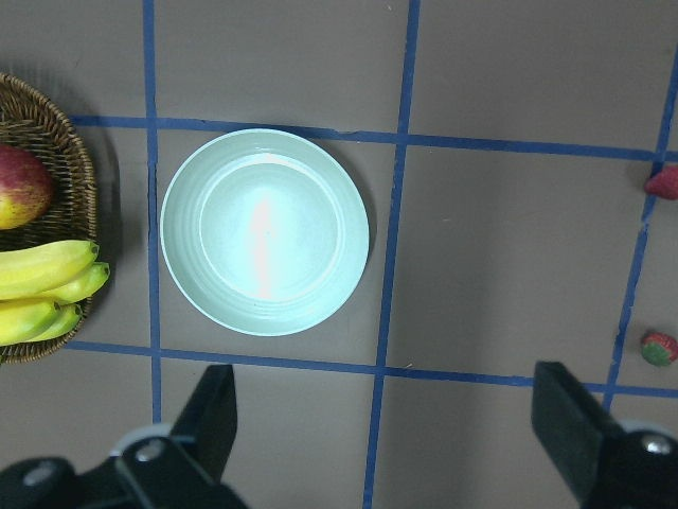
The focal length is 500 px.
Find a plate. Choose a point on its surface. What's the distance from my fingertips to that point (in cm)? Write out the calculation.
Where the fingertips would meet: at (383, 373), depth: about 15.9 cm
Plate: at (265, 228), depth: about 48.4 cm
Forward = object depth - fingertip depth = 48.4 - 15.9 = 32.5 cm
Right of the fingertips: about -9.2 cm
Down from the fingertips: about -6.2 cm
Straight-line distance = sqrt(forward^2 + right^2 + down^2) = sqrt(32.5^2 + (-9.2)^2 + (-6.2)^2) = 34.3 cm
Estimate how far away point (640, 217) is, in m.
0.472
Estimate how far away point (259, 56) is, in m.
0.456
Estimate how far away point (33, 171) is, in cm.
43.8
